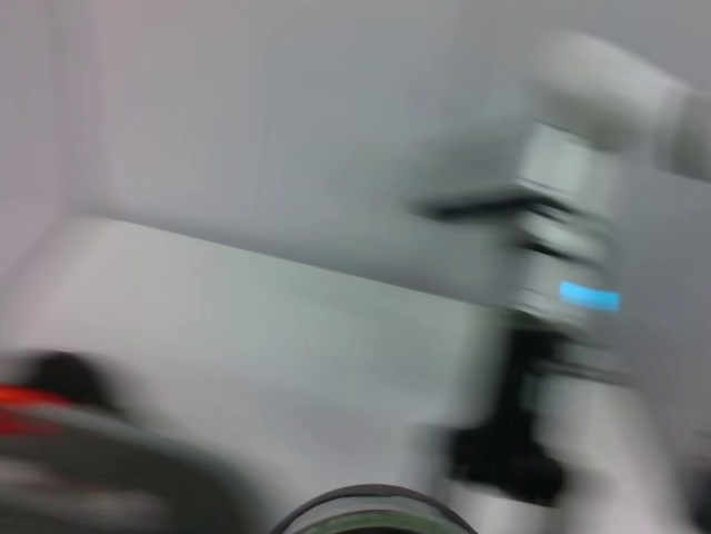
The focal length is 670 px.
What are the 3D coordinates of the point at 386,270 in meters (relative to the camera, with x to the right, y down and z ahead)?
(0.044, 0.001, 0.789)

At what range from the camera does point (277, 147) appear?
721mm

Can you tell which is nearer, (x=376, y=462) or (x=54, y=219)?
(x=376, y=462)

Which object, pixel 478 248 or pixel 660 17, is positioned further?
pixel 478 248

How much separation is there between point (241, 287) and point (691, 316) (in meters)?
0.501

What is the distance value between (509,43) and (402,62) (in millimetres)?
101

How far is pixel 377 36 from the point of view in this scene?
2.130 feet

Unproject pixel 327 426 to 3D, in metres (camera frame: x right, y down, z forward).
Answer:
(-0.018, 0.131, 0.568)

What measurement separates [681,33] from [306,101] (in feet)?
1.161

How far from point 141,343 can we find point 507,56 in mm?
430

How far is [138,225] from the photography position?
756 millimetres

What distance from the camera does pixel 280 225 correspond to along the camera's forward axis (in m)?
0.772

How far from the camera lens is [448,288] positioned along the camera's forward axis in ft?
2.599

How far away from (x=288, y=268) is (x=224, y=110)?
0.588ft

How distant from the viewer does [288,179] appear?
0.740 metres

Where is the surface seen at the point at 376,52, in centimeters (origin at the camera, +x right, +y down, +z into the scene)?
(2.7, -21.0, 65.8)

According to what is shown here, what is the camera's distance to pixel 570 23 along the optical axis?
0.622 meters

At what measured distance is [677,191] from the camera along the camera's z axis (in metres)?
0.693

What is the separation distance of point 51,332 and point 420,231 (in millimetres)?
388

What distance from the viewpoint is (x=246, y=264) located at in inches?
28.89

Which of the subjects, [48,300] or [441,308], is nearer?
[48,300]
